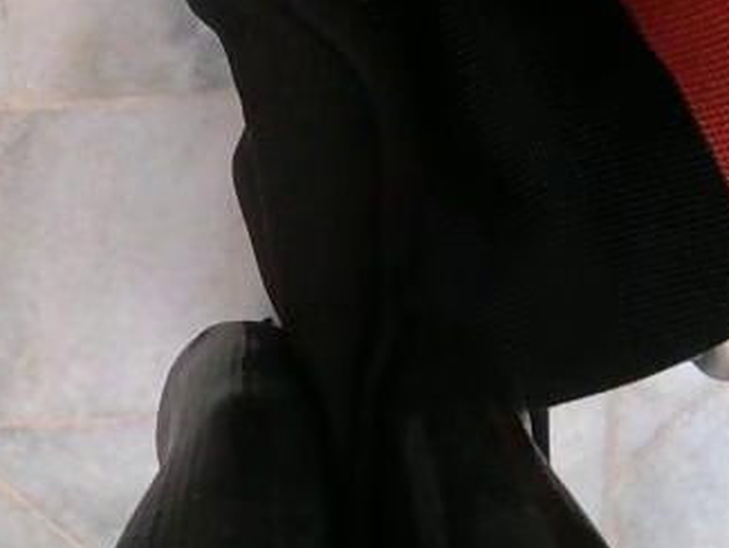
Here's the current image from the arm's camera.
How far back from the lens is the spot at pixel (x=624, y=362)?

9.6 cm

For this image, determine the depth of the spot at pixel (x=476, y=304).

9.0 cm

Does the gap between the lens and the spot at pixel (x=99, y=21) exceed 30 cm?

Yes

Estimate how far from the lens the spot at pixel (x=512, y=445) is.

6.7 cm

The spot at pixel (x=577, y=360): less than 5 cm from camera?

No

